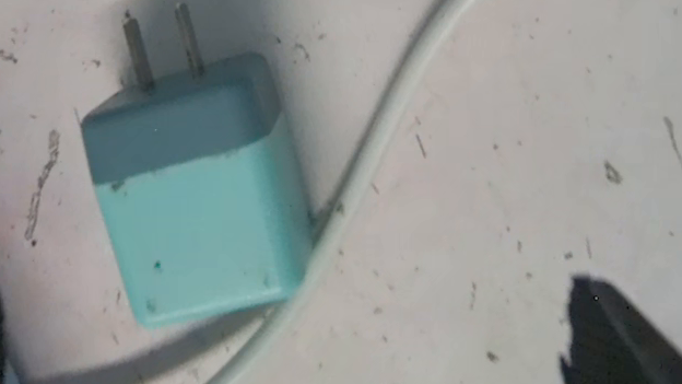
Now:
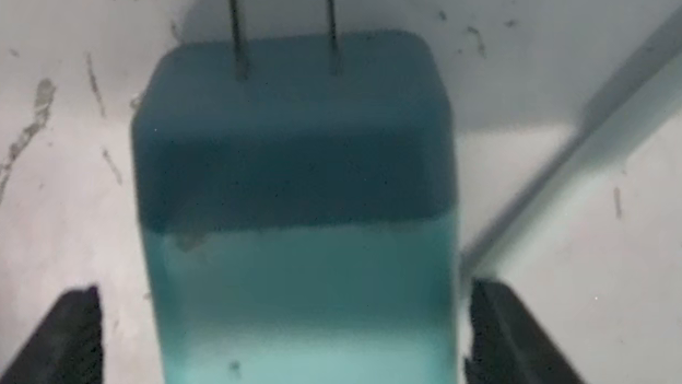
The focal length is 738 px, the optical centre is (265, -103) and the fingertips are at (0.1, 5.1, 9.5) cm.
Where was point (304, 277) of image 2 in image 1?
[185, 196]
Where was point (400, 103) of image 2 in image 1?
[231, 80]
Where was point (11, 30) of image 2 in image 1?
[29, 102]
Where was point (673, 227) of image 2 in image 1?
[462, 156]
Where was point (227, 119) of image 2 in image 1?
[132, 110]
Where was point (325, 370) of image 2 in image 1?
[210, 257]
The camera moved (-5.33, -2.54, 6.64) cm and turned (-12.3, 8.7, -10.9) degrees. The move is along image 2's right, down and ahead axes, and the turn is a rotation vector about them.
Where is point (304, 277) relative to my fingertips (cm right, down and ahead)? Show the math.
Same point in image 1: (185, 196)
Lens distortion: small
With the camera's turn undone = (185, 196) rotated by (12.3, -8.7, 10.9) degrees = (38, 1)
Parallax in y = 1 - 277 = -276 px
Pixels from centre = 1 - (-103) = 104 px
Depth = (focal length × move down - pixels from centre × move ahead) / parallax = (738 × (-2.54) - 104 × 6.64) / (-276) = (-1874.52 - 690.56) / (-276) = -2565.08 / (-276) = 9.3 cm
Right of the camera ≈ 0.5 cm
Down from the camera ≈ 4.4 cm
Offset = (right, down, depth) - fingertips = (0.5, 4.4, 9.3) - (0.1, 5.1, 9.5) = (0.4, -0.7, -0.2) cm
Would the fingertips close on that exact spot? yes
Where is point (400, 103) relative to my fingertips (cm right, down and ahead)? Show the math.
Same point in image 1: (231, 80)
Lens distortion: small
With the camera's turn undone = (231, 80) rotated by (12.3, -8.7, 10.9) degrees = (101, -100)
Parallax in x = 101 - 400 = -299 px
Pixels from centre = 101 - 265 = -164 px
Depth = (focal length × move right - pixels from centre × move ahead) / parallax = (738 × (-5.33) - (-164) × 6.64) / (-299) = (-3933.54 - (-1088.96)) / (-299) = -2844.58 / (-299) = 9.5 cm
Right of the camera ≈ 1.7 cm
Down from the camera ≈ 2.5 cm
Offset = (right, down, depth) - fingertips = (1.7, 2.5, 9.5) - (0.1, 5.1, 9.5) = (1.6, -2.6, 0.0) cm
Would the fingertips close on that exact spot? no
